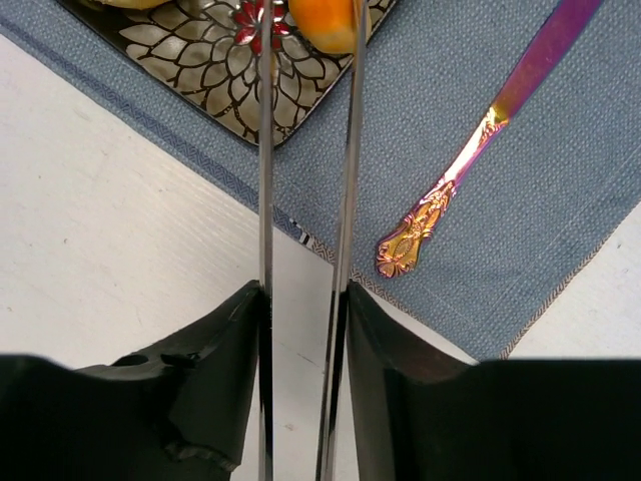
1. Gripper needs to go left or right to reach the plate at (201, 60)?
Left
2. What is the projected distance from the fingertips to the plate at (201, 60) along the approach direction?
0.122 m
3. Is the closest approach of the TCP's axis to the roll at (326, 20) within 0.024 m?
Nope
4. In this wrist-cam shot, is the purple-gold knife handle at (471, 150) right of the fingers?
Yep
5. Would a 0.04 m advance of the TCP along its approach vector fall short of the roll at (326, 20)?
Yep
